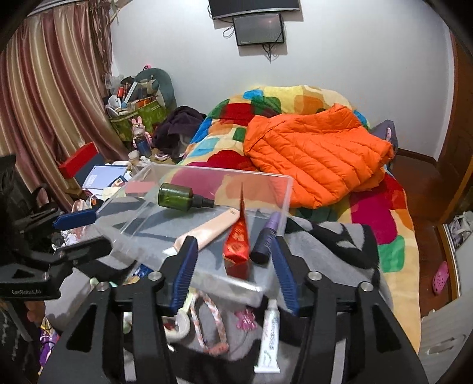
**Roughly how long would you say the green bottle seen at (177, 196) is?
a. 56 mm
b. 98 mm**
b.

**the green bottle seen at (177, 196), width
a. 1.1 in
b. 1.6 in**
b.

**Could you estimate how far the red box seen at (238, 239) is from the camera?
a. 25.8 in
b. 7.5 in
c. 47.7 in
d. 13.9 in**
b.

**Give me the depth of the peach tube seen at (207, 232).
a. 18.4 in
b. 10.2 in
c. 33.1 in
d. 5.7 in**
b.

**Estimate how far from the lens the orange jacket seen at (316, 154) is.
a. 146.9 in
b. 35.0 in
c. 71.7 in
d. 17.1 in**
d.

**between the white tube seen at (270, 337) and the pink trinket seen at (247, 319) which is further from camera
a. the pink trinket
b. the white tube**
a.

